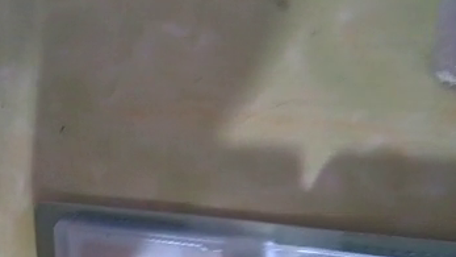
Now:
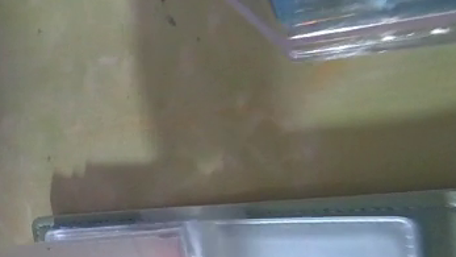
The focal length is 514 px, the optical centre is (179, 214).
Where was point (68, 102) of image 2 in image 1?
[106, 67]
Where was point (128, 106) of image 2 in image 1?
[195, 90]
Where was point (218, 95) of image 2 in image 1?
[328, 104]
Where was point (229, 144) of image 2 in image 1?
[330, 161]
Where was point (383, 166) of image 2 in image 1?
out of view
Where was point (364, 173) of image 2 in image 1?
out of view
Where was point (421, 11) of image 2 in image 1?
out of view
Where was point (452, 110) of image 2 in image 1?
out of view
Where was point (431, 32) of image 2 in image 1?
out of view
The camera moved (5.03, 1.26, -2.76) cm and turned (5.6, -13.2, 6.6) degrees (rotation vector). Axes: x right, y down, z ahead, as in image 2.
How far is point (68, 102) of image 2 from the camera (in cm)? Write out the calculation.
Match in image 1: (106, 67)
Lens distortion: small
With the camera's turn undone = (106, 67) rotated by (-5.6, 13.2, -6.6) degrees = (212, 123)
Disparity in x = 212 - 68 = 144 px
Pixels from centre = 212 - 179 = 33 px
Depth = (focal length · move right - pixels from centre · move ahead) / disparity = (514 · 5.03 - 33 · (-2.76)) / 144 = (2585.42 - (-91.08)) / 144 = 2676.5 / 144 = 18.6 cm
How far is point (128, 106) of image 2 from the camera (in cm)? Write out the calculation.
Match in image 1: (195, 90)
Lens distortion: small
With the camera's turn undone = (195, 90) rotated by (-5.6, 13.2, -6.6) degrees = (303, 131)
Disparity in x = 303 - 128 = 175 px
Pixels from centre = 303 - 179 = 124 px
Depth = (focal length · move right - pixels from centre · move ahead) / disparity = (514 · 5.03 - 124 · (-2.76)) / 175 = (2585.42 - (-342.24)) / 175 = 2927.66 / 175 = 16.7 cm
